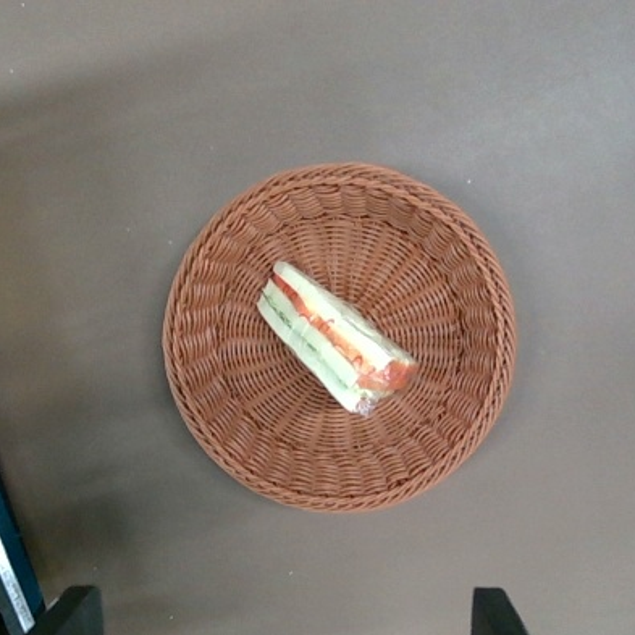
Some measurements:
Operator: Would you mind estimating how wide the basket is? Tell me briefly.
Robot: Roughly 29.4 cm.
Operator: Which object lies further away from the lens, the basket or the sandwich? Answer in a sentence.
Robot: The more distant is the basket.
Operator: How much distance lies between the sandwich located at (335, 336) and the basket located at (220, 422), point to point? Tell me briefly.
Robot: Roughly 15.0 cm in a straight line.
